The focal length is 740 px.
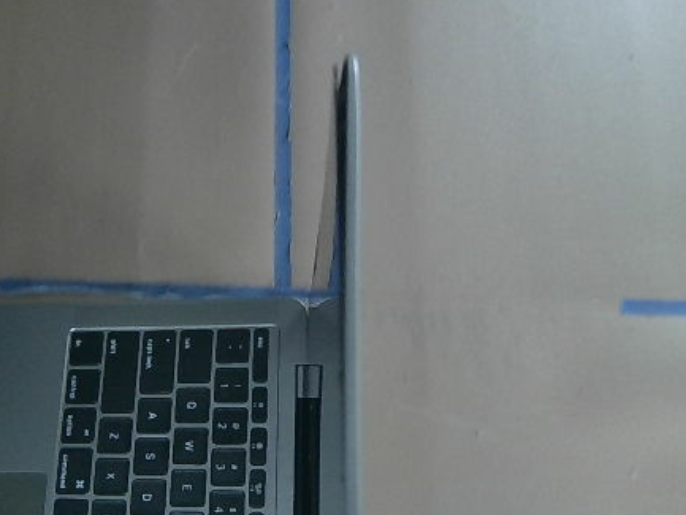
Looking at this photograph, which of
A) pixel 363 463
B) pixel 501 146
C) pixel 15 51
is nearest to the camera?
pixel 363 463

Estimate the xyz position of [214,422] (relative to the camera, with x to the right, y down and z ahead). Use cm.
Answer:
(-6.6, 8.4, 37.0)

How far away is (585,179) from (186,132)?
9.86 inches

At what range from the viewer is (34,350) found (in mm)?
377

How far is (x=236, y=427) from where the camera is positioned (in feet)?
1.210

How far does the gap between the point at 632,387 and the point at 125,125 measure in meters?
0.335

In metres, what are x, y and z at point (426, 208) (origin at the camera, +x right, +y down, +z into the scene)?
(0.050, -0.029, 0.452)

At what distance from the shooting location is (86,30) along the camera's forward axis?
1.452ft

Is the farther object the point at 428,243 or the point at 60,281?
the point at 428,243

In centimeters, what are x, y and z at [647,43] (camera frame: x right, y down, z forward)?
(20.6, -14.4, 52.2)

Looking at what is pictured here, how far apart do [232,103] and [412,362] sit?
18.8 cm

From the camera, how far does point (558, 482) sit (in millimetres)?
416

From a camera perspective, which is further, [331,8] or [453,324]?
[331,8]

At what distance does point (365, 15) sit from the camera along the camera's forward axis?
19.09 inches

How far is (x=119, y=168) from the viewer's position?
42.0 cm

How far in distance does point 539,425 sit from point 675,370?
3.76 inches

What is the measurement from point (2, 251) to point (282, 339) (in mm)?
161

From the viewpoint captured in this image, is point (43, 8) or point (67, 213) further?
point (43, 8)

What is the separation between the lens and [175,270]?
0.409 metres

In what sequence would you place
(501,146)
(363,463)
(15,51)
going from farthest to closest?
(501,146) > (15,51) > (363,463)

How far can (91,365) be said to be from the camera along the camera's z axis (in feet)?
1.240

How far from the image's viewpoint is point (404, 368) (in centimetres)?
41.8

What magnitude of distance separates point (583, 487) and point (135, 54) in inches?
14.30
